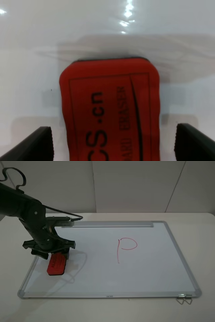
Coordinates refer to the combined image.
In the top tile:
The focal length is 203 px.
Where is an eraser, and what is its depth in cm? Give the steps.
Pixel: (109, 110)
Edge pixels: (62, 109), (159, 109)
Size in pixels = 159 − 62 = 97 px
Physical size ≈ 5.7 cm
Depth = focal length × physical size ÷ size in pixels = 203 × 5.7 ÷ 97 = 11.9 cm
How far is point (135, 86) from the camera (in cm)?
11.6
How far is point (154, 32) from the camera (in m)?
0.13
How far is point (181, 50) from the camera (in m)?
0.13
